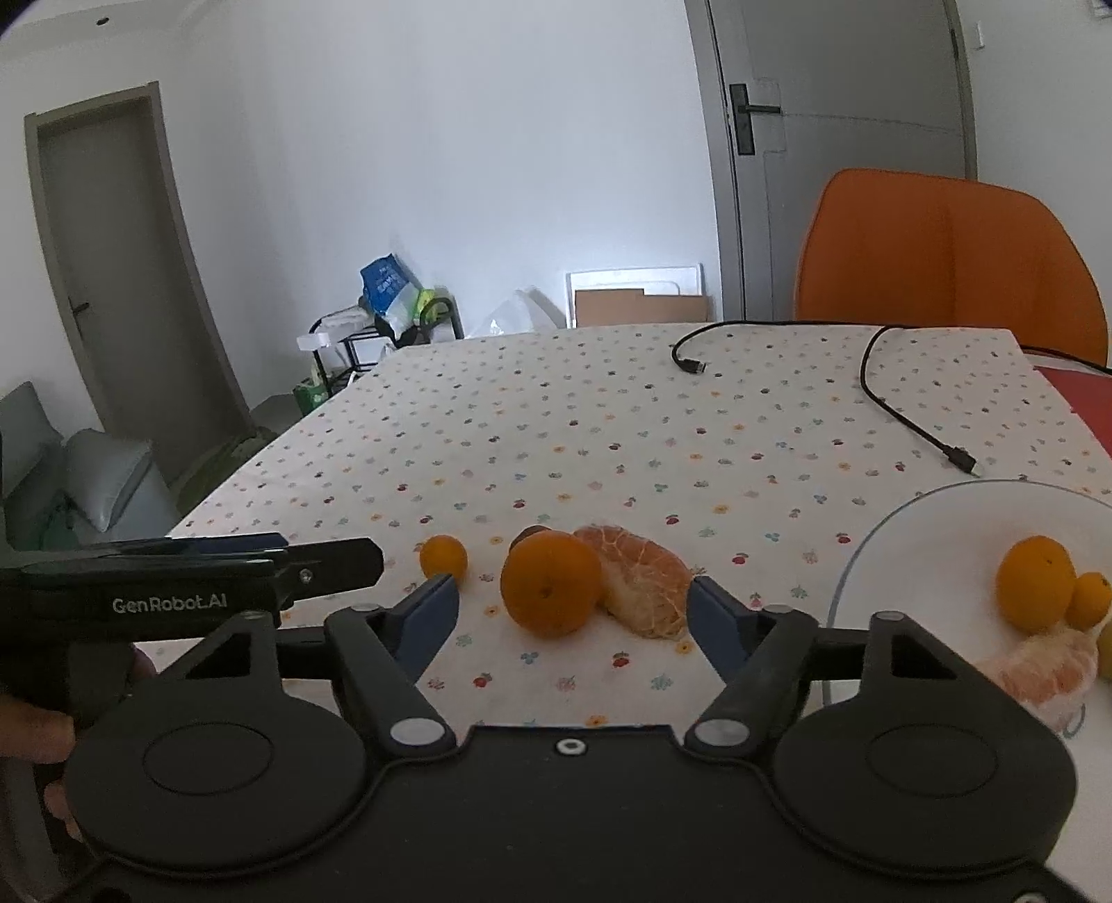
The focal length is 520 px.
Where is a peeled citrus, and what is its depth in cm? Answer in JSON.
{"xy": [643, 581], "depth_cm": 21.4}
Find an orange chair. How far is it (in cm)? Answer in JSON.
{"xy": [952, 264], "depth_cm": 53.7}
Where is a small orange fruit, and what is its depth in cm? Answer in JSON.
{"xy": [443, 556], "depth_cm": 24.8}
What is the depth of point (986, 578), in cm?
17.0
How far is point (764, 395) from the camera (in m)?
0.363
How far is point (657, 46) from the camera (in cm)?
122.8
